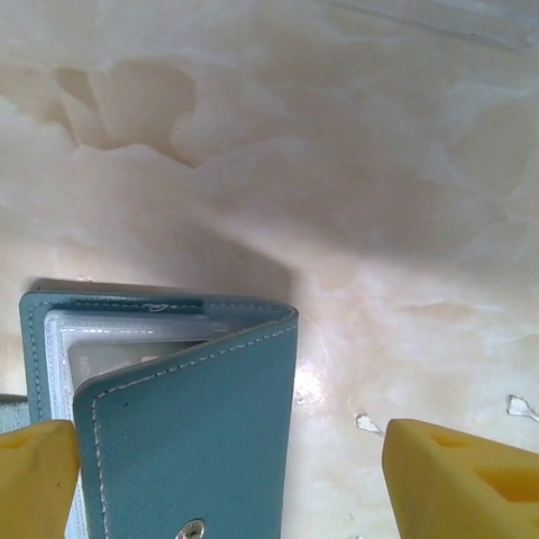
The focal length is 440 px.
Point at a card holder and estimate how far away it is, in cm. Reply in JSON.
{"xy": [182, 420], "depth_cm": 9.9}
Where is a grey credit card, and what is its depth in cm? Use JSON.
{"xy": [92, 359], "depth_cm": 13.4}
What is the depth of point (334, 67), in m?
0.121
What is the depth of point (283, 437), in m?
0.132
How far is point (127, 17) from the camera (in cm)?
11.8
